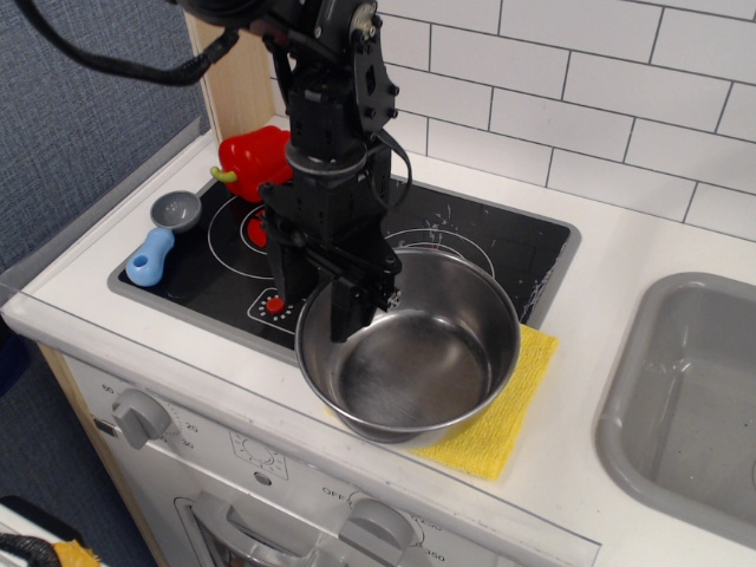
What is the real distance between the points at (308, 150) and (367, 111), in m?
0.035
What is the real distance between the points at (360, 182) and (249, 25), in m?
0.108
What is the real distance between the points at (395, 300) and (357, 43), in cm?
13.3
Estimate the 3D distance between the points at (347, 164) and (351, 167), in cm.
0.2
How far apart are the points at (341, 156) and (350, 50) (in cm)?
5.4
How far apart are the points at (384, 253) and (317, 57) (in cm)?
10.4
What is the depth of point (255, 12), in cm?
23.2
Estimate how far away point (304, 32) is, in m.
0.273
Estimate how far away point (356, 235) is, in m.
0.371
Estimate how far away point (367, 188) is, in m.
0.366
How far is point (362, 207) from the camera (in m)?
0.371
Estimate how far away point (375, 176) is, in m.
0.366
